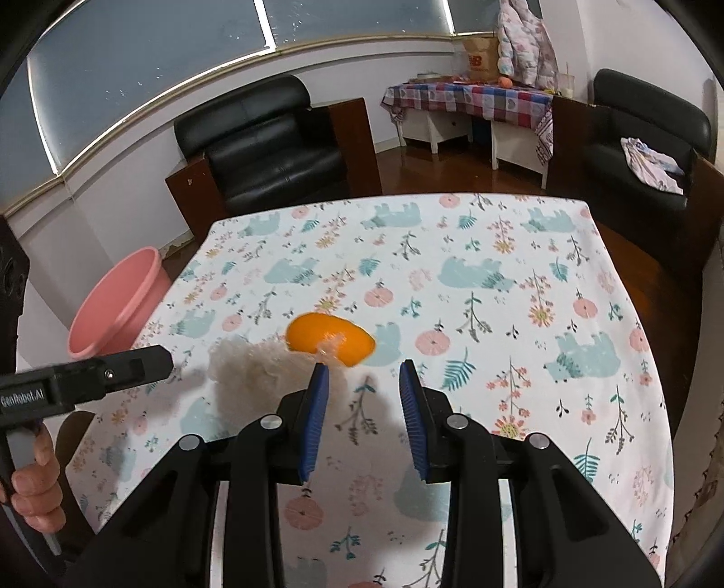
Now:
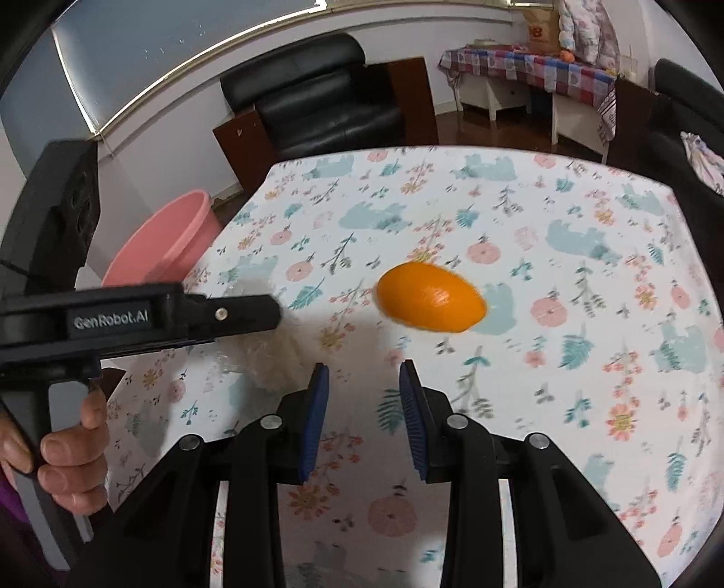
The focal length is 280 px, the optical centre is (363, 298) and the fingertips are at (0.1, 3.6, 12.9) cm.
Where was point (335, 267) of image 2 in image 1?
[259, 318]
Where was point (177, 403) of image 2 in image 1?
[141, 435]
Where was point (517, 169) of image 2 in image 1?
[422, 213]
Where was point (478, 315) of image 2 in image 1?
[366, 351]
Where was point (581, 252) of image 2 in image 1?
[472, 284]
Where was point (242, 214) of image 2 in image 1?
[187, 271]
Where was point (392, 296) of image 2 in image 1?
[295, 341]
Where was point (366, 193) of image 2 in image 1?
[288, 249]
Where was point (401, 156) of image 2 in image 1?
[320, 211]
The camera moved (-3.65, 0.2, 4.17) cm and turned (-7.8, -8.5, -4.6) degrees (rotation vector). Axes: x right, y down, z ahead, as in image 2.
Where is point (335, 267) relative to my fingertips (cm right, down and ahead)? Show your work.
Match in image 1: (259, 318)
Lens distortion: too large to triangulate
Depth by eye ≈ 21.0 cm
Right of the camera = (x - centre x) × depth / focal length = (335 - 363) × 21.0 / 280 = -2.1 cm
Down from the camera = (y - centre y) × depth / focal length = (267 - 298) × 21.0 / 280 = -2.3 cm
Offset = (right, down, depth) - fingertips = (-2.1, -2.3, 21.0) - (0.1, 3.6, 12.9) = (-2.2, -5.9, 8.1) cm
Between the fingers? no
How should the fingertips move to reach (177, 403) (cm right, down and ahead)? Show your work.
Match in image 1: (141, 435)
Lens distortion: too large to triangulate
Depth by eye ≈ 16.6 cm
Right of the camera ≈ -14.1 cm
Down from the camera ≈ 8.0 cm
Offset = (right, down, depth) - fingertips = (-14.1, 8.0, 16.6) - (0.1, 3.6, 12.9) = (-14.2, 4.4, 3.7) cm
Between the fingers? no
